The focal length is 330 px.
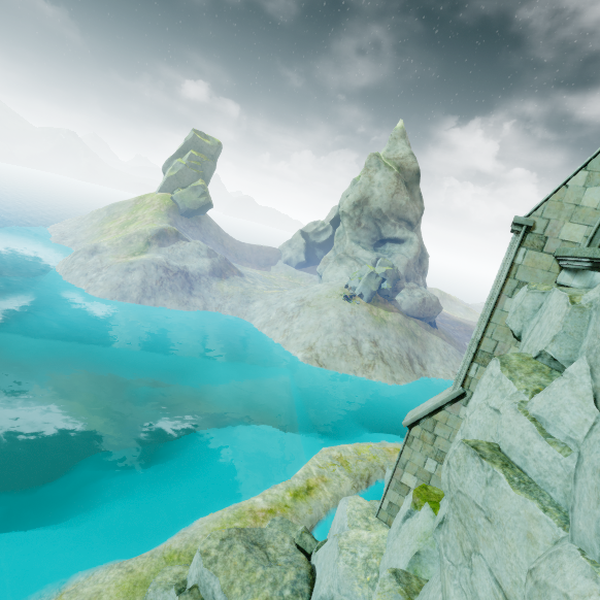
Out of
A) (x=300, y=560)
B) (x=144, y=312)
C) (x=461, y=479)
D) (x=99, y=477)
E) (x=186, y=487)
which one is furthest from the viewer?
(x=144, y=312)

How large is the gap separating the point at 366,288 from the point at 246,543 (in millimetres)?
35865

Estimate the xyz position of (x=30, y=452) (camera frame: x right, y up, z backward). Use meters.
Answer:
(-19.97, -11.29, -24.69)

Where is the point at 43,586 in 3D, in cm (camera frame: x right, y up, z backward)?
(-910, -1017, -1176)

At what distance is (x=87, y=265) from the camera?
42.1 m

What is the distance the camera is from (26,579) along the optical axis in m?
11.9

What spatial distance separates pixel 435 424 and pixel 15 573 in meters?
15.7

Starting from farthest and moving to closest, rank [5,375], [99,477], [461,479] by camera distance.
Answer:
1. [5,375]
2. [99,477]
3. [461,479]

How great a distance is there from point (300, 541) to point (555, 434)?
35.6 ft

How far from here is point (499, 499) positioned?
3002 mm

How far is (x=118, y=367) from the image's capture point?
32921mm

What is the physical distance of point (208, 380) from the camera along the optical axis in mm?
32670

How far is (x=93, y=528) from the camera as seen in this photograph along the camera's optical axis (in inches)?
569

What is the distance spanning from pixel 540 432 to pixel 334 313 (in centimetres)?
3692

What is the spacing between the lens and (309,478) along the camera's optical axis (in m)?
18.9

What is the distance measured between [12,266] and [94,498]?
49.9 m

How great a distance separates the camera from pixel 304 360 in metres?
35.7

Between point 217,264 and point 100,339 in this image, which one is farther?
point 217,264

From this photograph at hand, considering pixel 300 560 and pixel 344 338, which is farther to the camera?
pixel 344 338

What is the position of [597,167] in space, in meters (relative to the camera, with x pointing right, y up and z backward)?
(6.87, 3.05, -7.52)

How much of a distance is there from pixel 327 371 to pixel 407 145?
131ft

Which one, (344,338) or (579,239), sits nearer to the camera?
(579,239)

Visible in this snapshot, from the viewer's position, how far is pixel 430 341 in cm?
4497
